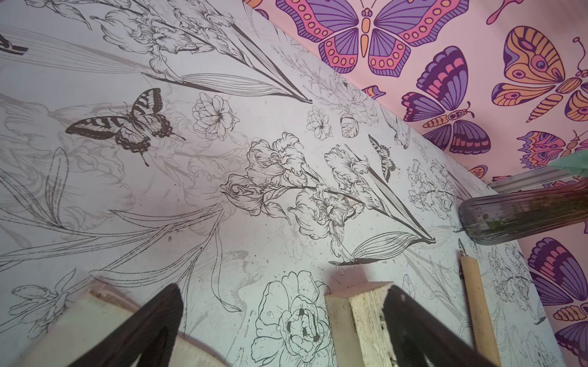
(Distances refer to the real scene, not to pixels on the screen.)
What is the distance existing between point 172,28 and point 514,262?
0.917 m

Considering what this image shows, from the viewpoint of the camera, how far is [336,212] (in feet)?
0.983

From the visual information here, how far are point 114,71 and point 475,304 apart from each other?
0.623m

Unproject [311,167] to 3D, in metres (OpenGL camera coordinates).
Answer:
(0.041, 0.016, -0.308)

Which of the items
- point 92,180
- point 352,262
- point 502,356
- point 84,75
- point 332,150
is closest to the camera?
point 92,180

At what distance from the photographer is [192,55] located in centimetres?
27.4

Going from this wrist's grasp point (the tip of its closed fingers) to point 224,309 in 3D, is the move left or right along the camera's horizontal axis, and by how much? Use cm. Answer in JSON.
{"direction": "left", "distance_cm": 5.5}

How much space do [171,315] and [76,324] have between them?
10.7cm

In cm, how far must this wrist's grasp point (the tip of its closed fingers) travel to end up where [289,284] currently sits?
14.3

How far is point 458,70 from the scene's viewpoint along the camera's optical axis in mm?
448

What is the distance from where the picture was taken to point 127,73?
22.3 centimetres

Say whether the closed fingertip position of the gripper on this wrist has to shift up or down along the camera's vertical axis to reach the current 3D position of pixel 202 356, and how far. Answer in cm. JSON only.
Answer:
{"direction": "down", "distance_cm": 8.1}

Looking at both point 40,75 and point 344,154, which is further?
point 344,154

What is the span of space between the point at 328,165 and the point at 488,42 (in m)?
0.405

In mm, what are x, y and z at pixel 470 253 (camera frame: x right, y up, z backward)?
(414, -155, -457)

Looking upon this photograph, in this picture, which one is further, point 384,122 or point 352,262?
point 384,122

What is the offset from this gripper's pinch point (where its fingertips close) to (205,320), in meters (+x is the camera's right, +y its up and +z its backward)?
(-0.068, -0.064, -0.083)

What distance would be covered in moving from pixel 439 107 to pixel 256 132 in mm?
512

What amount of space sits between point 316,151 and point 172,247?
0.228 meters

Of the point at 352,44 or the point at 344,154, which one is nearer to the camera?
the point at 344,154

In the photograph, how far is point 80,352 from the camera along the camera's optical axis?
0.443ft

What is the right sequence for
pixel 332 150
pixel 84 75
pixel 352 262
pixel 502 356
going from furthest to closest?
pixel 502 356
pixel 332 150
pixel 352 262
pixel 84 75

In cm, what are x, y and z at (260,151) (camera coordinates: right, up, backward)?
(-3.2, 3.4, -27.2)

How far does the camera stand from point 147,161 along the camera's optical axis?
0.660ft

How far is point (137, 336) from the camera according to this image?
0.238 feet

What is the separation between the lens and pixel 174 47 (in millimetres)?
265

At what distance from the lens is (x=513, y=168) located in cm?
66.1
